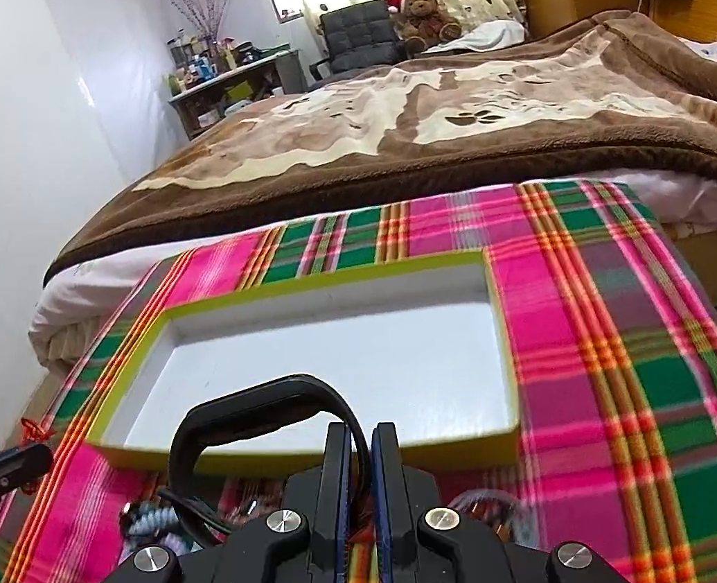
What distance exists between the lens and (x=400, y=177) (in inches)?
22.31

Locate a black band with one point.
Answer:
(256, 398)

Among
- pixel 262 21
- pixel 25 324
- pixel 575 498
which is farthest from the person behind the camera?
pixel 262 21

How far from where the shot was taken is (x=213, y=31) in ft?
7.561

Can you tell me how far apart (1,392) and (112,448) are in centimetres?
133.9

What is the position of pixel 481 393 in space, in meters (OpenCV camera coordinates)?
(0.071, 0.057, 0.232)

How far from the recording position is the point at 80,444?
0.290 metres

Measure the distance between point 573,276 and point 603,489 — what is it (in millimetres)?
167

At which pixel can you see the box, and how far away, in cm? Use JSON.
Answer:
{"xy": [305, 289], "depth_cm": 32.8}

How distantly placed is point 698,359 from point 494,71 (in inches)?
53.40

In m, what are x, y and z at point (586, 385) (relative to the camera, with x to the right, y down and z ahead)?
(0.130, 0.051, 0.213)

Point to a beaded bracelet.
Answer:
(488, 506)

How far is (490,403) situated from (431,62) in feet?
5.680

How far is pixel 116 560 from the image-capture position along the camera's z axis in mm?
195

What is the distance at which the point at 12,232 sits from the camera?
1.178 metres

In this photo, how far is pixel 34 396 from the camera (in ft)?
3.845

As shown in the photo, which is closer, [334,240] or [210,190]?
[334,240]

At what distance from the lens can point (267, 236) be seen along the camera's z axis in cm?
48.3

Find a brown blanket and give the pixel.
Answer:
[499, 128]

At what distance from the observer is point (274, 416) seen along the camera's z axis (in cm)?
12.5

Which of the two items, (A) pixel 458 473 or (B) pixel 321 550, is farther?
(A) pixel 458 473
